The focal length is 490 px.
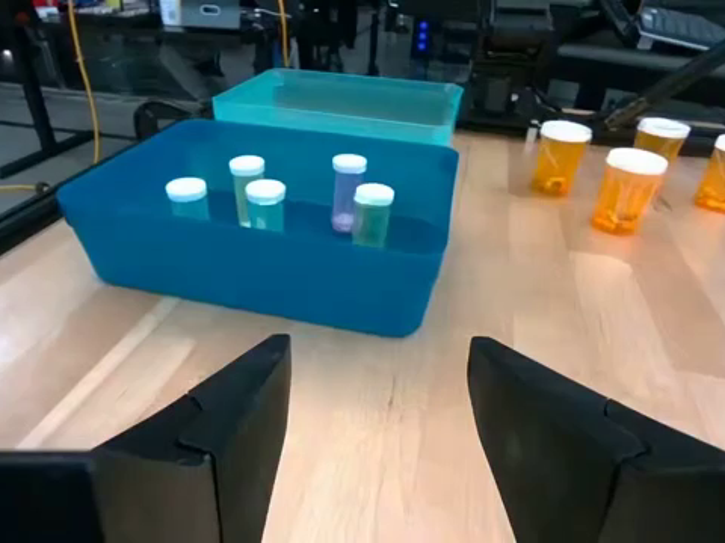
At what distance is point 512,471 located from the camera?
0.279ft

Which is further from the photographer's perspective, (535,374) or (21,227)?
(21,227)

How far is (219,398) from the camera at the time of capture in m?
0.07

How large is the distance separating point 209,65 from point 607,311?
7.992 ft

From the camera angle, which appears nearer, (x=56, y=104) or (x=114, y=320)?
(x=114, y=320)

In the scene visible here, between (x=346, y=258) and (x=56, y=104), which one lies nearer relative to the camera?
(x=346, y=258)

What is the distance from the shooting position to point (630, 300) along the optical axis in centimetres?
37.1

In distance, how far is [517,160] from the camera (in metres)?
0.60

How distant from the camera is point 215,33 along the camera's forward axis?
65.51 inches

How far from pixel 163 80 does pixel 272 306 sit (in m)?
3.10

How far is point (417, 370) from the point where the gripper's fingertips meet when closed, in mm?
192

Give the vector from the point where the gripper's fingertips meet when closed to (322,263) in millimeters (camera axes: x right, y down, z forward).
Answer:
(-28, -25, 179)

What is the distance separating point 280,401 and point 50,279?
1.085 ft

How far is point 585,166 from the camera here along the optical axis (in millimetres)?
593

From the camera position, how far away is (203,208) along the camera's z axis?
0.34 m

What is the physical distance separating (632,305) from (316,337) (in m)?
0.23

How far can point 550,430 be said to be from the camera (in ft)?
0.24

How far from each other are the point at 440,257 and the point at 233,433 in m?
0.22

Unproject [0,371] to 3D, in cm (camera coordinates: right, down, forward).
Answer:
(-20.9, 5.8, 26.9)

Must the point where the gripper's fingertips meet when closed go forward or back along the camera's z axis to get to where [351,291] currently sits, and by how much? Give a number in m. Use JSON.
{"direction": "forward", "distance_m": 0.188}

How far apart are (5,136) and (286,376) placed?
323.3 centimetres

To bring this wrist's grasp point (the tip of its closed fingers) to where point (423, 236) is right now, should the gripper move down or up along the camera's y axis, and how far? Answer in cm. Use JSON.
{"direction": "up", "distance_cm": 5.1}

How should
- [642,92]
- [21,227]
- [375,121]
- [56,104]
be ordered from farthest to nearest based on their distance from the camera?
[56,104] > [642,92] > [375,121] > [21,227]

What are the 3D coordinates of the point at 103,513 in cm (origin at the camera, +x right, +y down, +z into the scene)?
(-2.0, 1.9, 3.7)

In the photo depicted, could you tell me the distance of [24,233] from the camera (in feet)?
1.26

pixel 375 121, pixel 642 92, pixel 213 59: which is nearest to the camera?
pixel 375 121

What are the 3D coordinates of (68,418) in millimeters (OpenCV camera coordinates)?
(-154, 77, 246)
